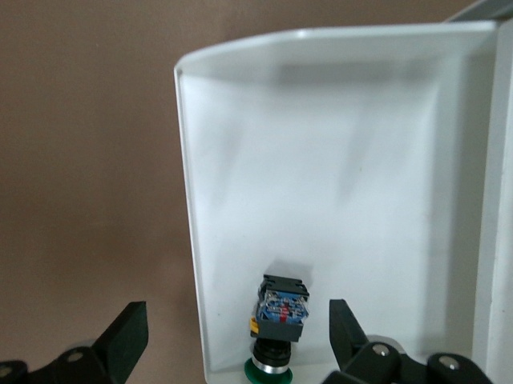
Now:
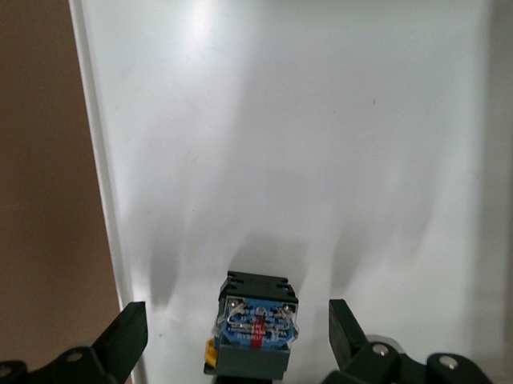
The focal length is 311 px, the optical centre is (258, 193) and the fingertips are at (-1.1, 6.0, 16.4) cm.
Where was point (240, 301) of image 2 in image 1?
[274, 293]
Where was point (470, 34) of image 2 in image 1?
[424, 128]
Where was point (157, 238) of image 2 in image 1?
[220, 253]
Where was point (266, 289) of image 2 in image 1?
[289, 286]
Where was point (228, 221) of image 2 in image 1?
[265, 243]
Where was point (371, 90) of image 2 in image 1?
[359, 161]
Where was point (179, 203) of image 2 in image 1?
[234, 231]
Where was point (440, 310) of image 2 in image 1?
[402, 302]
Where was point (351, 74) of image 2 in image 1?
[346, 152]
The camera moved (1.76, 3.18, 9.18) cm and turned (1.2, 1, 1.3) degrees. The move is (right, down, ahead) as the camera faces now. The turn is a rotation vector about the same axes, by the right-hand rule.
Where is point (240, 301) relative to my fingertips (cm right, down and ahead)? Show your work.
Match in image 1: (274, 293)
Lens distortion: small
With the camera's turn undone = (274, 293) rotated by (-1.2, -1, -1.3) degrees = (271, 300)
Parallax in x = 271 - 240 = 31 px
Pixels from centre = 271 - 258 = 13 px
Depth = (focal length * move right - pixels from centre * move ahead) / parallax = (311 * 1.76 - 13 * 9.18) / 31 = (547.36 - 119.34) / 31 = 428.02 / 31 = 13.8 cm
Right of the camera = (x - centre x) * depth / focal length = (240 - 258) * 13.8 / 311 = -0.8 cm
Down from the camera = (y - centre y) * depth / focal length = (301 - 193) * 13.8 / 311 = 4.8 cm
From the fingertips = (right, down, depth) - fingertips = (-0.8, 4.8, 13.8) - (-1.1, 6.0, 16.4) = (0.3, -1.2, -2.6) cm
Between the fingers? maybe
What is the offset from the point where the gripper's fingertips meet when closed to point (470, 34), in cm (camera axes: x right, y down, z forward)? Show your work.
Match in image 1: (424, 128)
Lens distortion: small
With the camera's turn undone = (424, 128) rotated by (-1.2, -1, -1.3) degrees = (415, 132)
Parallax in y = 132 - 34 = 98 px
Pixels from centre = 132 - 193 = -61 px
Depth = (focal length * move down - pixels from centre * move ahead) / parallax = (311 * 3.18 - (-61) * 9.18) / 98 = (988.98 - (-559.98)) / 98 = 1548.96 / 98 = 15.8 cm
Right of the camera ≈ 10.9 cm
Down from the camera ≈ -8.2 cm
From the fingertips = (right, down, depth) - fingertips = (10.9, -8.2, 15.8) - (-1.1, 6.0, 16.4) = (12.0, -14.2, -0.6) cm
Between the fingers? no
